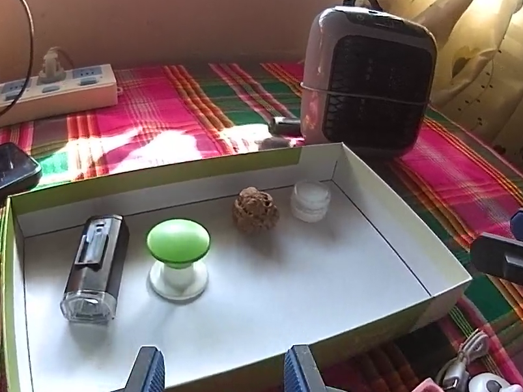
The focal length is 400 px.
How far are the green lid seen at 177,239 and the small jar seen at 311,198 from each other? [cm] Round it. roughly 10 cm
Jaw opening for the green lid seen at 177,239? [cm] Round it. Around 3 cm, I'd say.
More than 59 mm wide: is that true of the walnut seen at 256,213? no
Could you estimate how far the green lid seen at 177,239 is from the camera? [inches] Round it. The camera is 8 in from the green lid seen at 177,239.
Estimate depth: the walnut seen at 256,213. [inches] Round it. Roughly 9 in from the viewpoint.
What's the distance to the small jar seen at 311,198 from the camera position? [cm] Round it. Roughly 26 cm.
